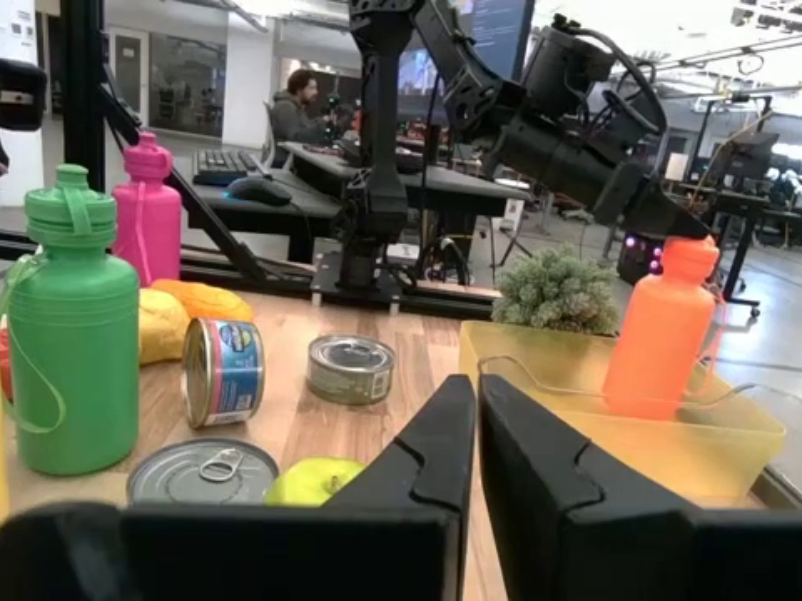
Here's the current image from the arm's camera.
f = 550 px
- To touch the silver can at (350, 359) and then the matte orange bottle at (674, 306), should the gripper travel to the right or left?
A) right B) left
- A
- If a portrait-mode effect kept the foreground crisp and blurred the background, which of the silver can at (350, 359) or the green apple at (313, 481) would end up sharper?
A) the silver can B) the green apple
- B
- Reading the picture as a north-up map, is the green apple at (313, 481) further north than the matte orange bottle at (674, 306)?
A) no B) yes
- A
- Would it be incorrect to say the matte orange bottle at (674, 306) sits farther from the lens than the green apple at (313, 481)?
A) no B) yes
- A
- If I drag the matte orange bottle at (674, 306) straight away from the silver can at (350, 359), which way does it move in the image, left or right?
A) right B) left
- A
